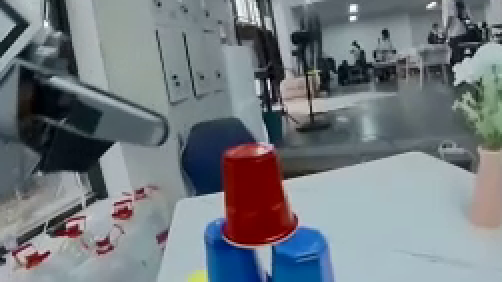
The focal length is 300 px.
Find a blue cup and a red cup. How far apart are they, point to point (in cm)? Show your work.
Blue cup: pixel (301, 261), depth ≈ 23.1 cm
Red cup: pixel (261, 219), depth ≈ 25.3 cm
Offset in the image plane ≈ 4.3 cm
Depth offset = 25.3 - 23.1 = 2.2 cm
Straight-line distance = √(offset in the image plane² + depth offset²) = √(4.3² + 2.2²) = 4.8 cm
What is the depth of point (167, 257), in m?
0.54
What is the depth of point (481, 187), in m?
0.40
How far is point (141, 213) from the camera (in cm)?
150.8
